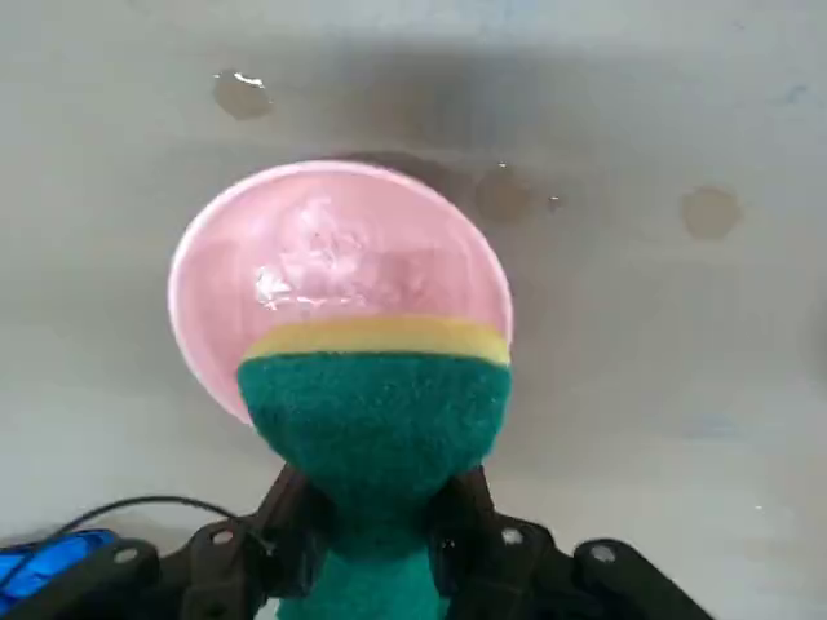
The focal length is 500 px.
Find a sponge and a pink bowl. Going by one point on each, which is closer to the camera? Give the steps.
Sponge: pixel (383, 406), depth ≈ 11.8 cm
Pink bowl: pixel (312, 239), depth ≈ 20.5 cm
Compare the depths: 11.8 < 20.5
Closer to the camera: sponge
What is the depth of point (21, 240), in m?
0.245
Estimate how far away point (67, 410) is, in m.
0.301
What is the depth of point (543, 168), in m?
0.218
